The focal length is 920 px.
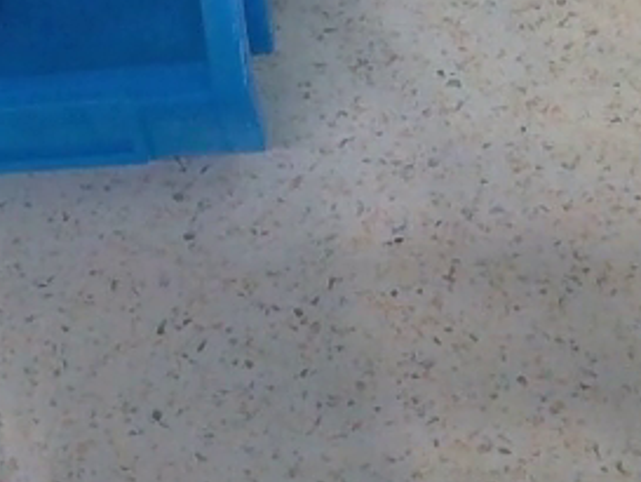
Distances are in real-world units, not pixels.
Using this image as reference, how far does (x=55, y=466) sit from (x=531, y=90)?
217mm

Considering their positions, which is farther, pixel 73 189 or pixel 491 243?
pixel 73 189

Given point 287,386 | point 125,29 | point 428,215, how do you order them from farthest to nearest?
point 125,29, point 428,215, point 287,386

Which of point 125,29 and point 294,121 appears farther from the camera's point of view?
point 125,29

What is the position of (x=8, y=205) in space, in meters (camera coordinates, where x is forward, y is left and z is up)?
(0.348, 0.118, 0.013)

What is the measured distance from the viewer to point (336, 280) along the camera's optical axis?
1.047 feet

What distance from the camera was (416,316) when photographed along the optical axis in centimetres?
31.0

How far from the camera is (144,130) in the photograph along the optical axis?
1.014ft

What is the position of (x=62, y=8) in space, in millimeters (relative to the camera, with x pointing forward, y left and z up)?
(389, 106, 94)

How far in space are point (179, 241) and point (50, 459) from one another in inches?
3.52

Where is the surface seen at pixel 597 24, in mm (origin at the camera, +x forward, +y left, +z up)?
(362, -105, 81)

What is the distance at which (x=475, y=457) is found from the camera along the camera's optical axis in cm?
28.5

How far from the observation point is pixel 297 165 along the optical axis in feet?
1.127

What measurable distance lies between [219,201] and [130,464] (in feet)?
0.333

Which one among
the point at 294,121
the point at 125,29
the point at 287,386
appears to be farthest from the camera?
the point at 125,29

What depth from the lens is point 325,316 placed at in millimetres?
313

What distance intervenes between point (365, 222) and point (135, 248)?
8.3cm

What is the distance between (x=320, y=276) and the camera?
0.321 m

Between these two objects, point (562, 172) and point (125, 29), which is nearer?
point (562, 172)

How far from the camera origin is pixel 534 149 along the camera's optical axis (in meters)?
0.338

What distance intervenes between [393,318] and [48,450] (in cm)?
12.4

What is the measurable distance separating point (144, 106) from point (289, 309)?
0.082 meters

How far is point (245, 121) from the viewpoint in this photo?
305 mm
